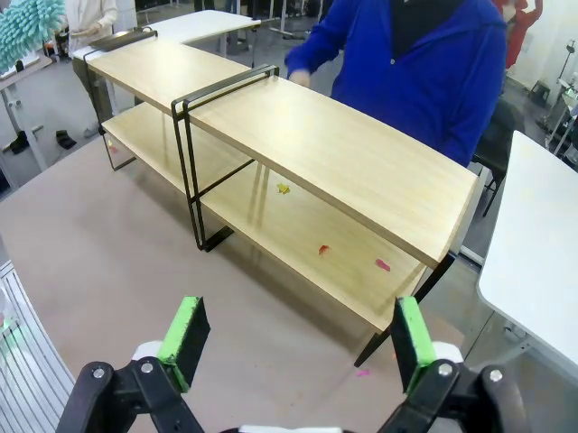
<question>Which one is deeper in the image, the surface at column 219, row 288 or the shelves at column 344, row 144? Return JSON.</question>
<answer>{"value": "surface at column 219, row 288"}</answer>
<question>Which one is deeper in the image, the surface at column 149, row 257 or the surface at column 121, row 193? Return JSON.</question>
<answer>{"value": "surface at column 121, row 193"}</answer>
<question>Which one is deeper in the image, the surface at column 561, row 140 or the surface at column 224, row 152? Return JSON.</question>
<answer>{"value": "surface at column 561, row 140"}</answer>
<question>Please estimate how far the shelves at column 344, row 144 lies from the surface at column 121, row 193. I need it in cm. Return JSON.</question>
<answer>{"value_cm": 63.9}</answer>
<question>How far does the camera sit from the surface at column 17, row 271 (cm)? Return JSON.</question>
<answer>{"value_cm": 59.3}</answer>
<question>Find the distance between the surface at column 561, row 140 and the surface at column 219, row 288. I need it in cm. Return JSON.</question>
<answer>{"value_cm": 364.7}</answer>
